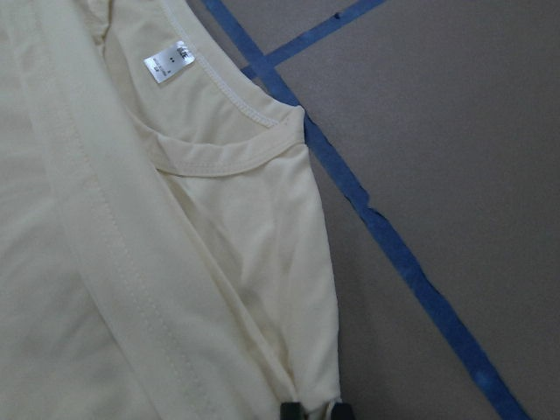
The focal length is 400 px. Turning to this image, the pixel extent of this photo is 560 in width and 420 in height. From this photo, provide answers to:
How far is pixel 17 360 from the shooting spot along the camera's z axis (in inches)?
7.01

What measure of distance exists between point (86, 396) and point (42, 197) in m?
0.102

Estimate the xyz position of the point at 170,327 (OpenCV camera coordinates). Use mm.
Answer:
(-46, 50, 168)

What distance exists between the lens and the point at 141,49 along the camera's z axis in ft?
0.799

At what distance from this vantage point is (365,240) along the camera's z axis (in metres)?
0.180

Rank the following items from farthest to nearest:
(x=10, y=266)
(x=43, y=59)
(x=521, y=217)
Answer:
(x=43, y=59) → (x=10, y=266) → (x=521, y=217)

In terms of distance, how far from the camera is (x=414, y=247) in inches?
6.91

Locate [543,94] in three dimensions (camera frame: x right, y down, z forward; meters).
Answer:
(0.125, -0.054, 0.191)

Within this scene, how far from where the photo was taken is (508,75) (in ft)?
0.650

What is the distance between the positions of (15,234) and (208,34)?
15.3 centimetres

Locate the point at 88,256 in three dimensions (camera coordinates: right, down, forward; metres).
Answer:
(-0.089, 0.022, 0.187)

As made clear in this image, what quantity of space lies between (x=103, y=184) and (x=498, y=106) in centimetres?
19.5

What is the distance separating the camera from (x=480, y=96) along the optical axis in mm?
197

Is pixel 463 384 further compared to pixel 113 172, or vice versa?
pixel 113 172

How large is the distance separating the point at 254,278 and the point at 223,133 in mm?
80

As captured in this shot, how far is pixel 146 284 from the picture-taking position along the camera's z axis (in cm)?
17.7

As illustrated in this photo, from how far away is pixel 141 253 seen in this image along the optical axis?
18.3cm

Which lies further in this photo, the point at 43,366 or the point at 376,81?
the point at 376,81

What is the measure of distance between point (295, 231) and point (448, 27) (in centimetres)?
13.9

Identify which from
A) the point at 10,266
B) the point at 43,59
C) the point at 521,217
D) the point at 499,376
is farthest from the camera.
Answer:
the point at 43,59

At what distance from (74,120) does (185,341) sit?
0.446 feet

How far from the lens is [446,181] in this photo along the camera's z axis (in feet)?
0.604

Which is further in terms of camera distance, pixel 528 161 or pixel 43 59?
pixel 43 59
